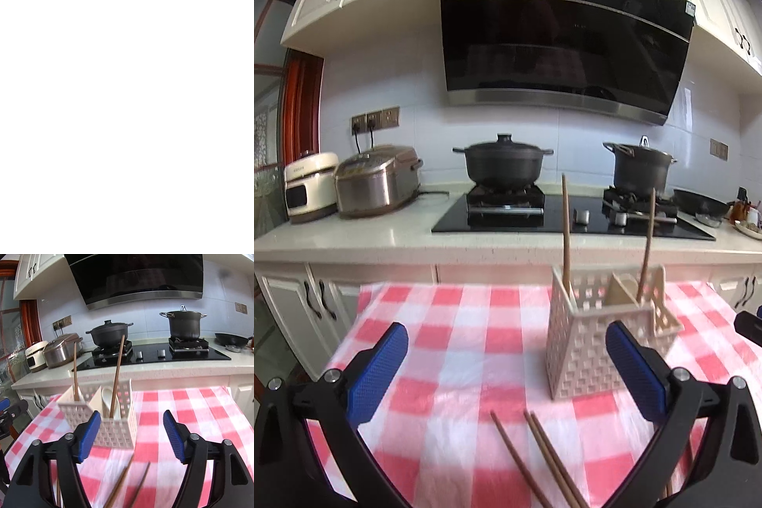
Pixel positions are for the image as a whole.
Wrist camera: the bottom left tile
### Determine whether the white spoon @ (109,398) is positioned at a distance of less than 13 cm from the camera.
nope

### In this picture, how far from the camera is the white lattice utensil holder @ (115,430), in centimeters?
22.1 cm

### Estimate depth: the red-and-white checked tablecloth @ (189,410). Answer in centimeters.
32.9 cm

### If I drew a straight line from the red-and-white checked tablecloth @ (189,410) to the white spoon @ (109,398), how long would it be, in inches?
9.7 in

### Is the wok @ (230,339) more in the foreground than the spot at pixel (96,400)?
nope

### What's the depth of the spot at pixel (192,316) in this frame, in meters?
0.490 m

